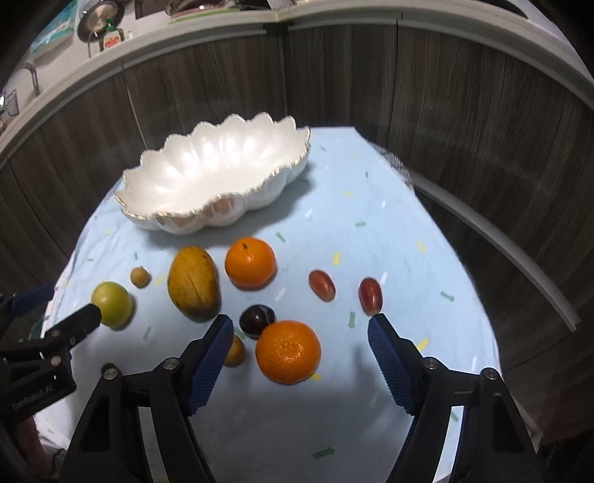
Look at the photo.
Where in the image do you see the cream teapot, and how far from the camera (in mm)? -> Not in this picture
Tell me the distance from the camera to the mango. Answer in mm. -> About 178 mm
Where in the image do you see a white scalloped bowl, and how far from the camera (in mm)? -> [167, 217], 185 mm
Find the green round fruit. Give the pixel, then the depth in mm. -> [111, 304], 159 mm
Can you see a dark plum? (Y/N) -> Y
